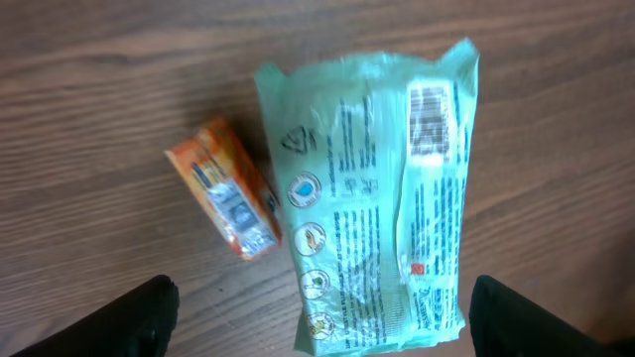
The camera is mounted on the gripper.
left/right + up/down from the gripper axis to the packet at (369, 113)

right by 0.018 metres / up by 0.044 metres

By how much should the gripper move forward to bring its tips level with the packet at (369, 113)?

0.038 metres

